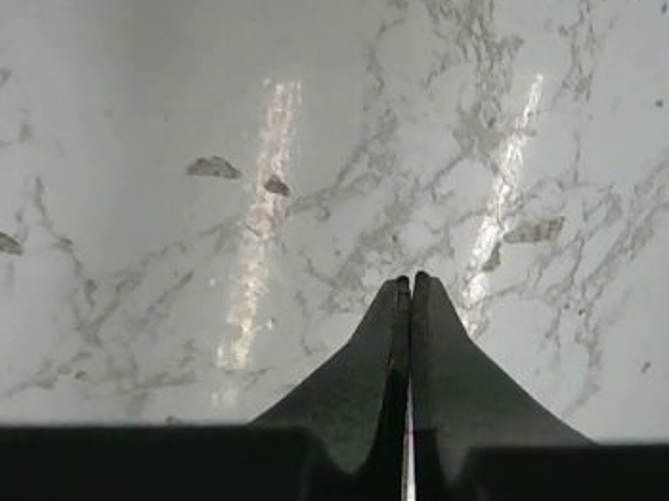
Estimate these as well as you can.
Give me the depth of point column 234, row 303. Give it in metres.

Approximately 0.254 m.

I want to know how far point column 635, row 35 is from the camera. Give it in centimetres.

I'd estimate 26.5 cm.

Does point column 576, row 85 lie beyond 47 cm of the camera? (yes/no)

no

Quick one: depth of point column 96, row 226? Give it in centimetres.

Roughly 22.9 cm.

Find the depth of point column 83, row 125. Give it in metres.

I'd say 0.216 m.

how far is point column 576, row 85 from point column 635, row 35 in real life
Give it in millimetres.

That's roughly 30 mm.

